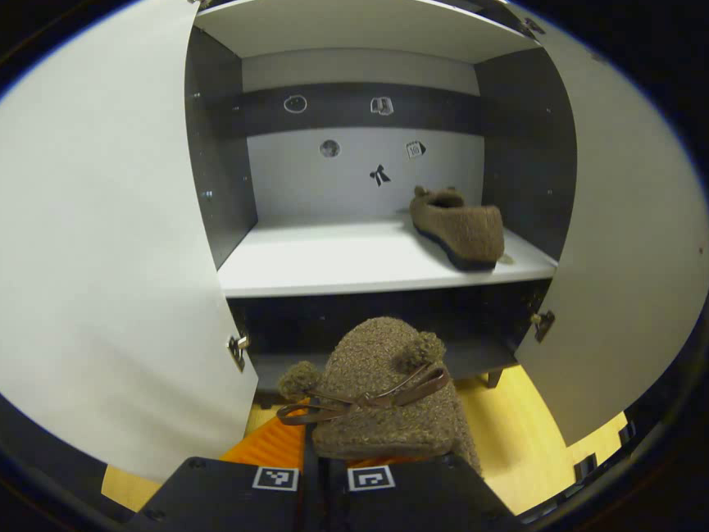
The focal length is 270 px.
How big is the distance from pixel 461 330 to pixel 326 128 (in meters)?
0.50

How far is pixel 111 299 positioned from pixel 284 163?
41.6 cm

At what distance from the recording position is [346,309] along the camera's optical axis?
0.53m

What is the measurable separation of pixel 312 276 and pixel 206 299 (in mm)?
122

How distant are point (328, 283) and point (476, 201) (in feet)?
1.41

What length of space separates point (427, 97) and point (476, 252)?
14.84 inches

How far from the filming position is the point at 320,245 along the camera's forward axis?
1.260 ft

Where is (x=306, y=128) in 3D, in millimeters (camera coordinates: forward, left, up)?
(416, 80, 290)

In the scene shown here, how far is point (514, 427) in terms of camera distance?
0.34 m

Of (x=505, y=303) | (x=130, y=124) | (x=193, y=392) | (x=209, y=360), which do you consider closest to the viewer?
(x=130, y=124)

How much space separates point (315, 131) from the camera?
42.3 centimetres

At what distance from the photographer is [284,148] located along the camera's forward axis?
0.43 m

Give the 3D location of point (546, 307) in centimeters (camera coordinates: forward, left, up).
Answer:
(31.1, -29.1, -6.5)

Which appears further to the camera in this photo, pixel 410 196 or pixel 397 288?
pixel 410 196

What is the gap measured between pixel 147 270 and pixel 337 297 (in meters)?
0.44

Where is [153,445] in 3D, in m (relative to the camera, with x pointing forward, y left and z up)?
(0.106, 0.147, -0.156)

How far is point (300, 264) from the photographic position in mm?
326

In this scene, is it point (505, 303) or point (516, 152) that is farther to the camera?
point (505, 303)

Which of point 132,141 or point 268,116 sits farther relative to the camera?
point 268,116

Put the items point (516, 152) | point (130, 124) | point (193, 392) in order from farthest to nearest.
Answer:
point (516, 152) → point (193, 392) → point (130, 124)

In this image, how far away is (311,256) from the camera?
0.35 metres

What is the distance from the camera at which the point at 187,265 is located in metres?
0.21

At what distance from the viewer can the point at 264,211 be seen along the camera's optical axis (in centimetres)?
48.9
